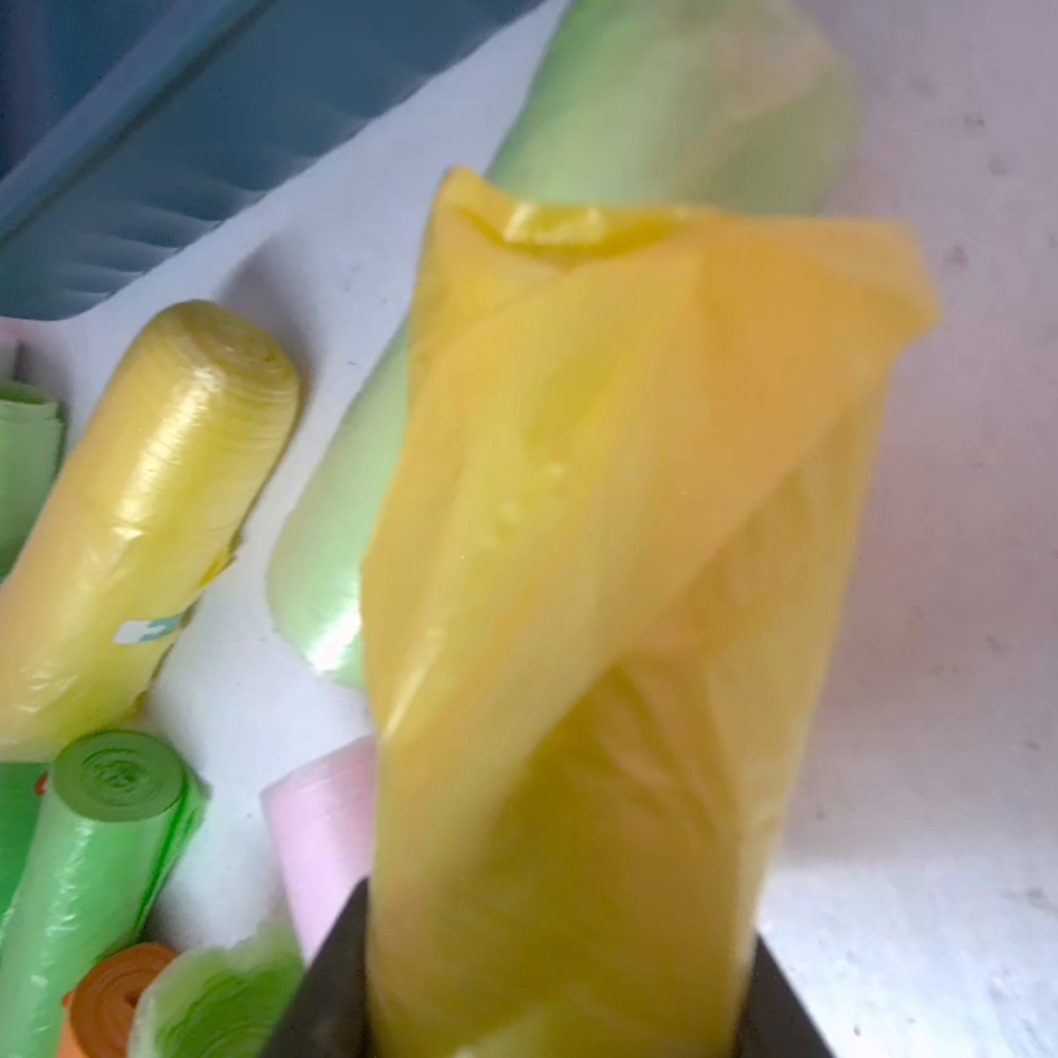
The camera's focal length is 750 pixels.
**Give an estimate of the overall length of the yellow roll @ 190,426. Reply in plain English.**
I'd say 159 mm.

**Depth of the yellow roll @ 190,426 from the viewer? Reply in plain English.**
Close to 209 mm.

